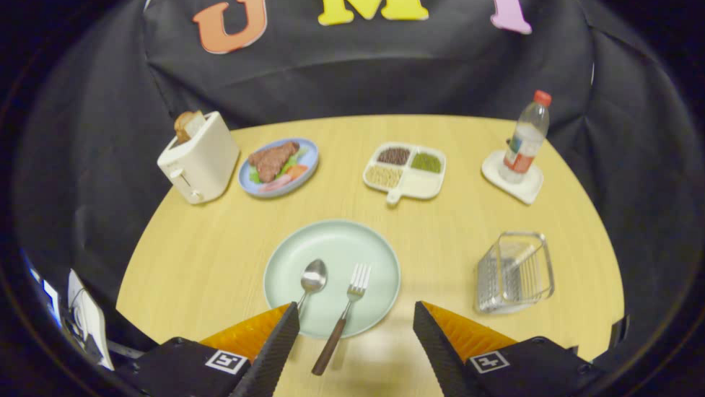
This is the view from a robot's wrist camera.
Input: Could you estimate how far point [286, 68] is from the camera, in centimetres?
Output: Point [286, 68] sits about 61.3 cm away.
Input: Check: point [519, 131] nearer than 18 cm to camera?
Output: no
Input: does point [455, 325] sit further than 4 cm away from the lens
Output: yes
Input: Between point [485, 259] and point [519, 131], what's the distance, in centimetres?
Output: Roughly 28.3 cm in a straight line.
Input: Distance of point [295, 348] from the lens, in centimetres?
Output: 24.6 cm or so.
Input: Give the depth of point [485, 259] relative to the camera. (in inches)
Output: 10.6 in or so.
